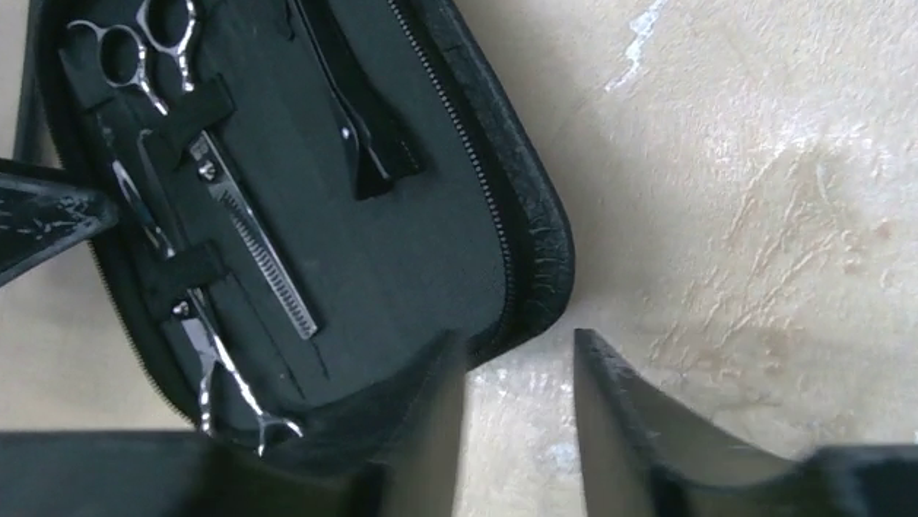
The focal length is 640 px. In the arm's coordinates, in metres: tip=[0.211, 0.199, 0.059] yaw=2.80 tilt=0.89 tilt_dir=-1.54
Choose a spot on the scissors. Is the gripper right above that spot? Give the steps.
Scissors: at (216, 173)
Going straight down, the gripper lands at: (585, 322)
Error right in the image ≈ -0.136 m
Error up in the image ≈ 0.049 m
Image right, in the arm's axes = (cos(yaw), sin(yaw)) = (cos(2.80), sin(2.80)) = (-0.942, 0.335)
Image up, in the arm's axes = (-sin(yaw), cos(yaw)) = (-0.335, -0.942)
Move = error right × image right + error up × image up = -0.136 × (-0.942, 0.335) + 0.049 × (-0.335, -0.942) = (0.112, -0.092) m
New position = tip + move = (0.211, 0.199) + (0.112, -0.092) = (0.323, 0.107) m
Distance to move = √(0.112² + (-0.092)²) = 0.145 m
Lined up (within 0.02 m)? 0.145 ≥ 0.02, so no
